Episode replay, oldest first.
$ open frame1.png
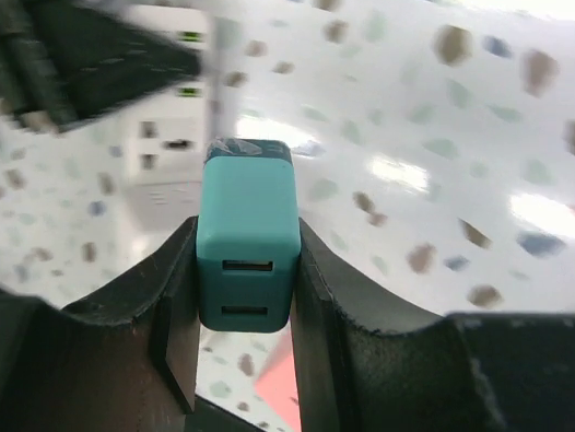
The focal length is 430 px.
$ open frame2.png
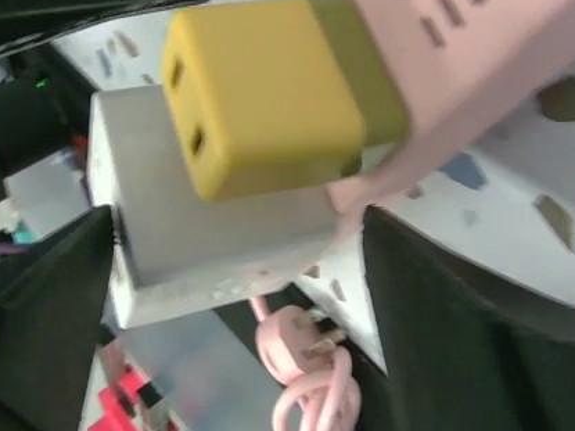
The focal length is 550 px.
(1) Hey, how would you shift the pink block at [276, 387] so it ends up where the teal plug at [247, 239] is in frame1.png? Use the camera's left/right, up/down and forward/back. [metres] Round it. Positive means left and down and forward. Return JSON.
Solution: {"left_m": 0.02, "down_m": -0.11, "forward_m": -0.14}
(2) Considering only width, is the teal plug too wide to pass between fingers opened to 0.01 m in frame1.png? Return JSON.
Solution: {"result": true}
